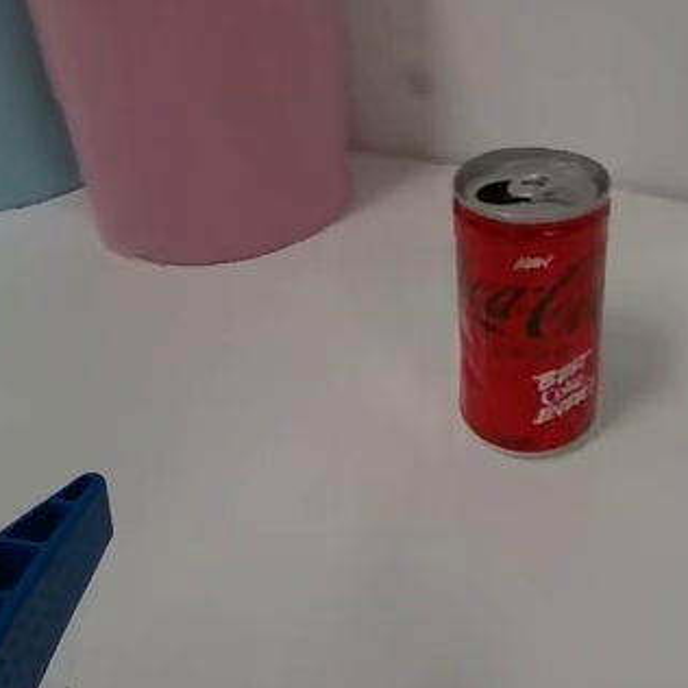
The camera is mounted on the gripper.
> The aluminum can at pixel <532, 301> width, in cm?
Around 4.9cm
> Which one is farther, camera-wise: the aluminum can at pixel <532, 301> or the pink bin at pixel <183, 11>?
The pink bin
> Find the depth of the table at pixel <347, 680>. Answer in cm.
Around 24.2cm
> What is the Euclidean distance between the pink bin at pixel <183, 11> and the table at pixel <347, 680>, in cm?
Around 27.9cm
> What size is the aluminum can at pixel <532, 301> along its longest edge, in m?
Around 0.111m
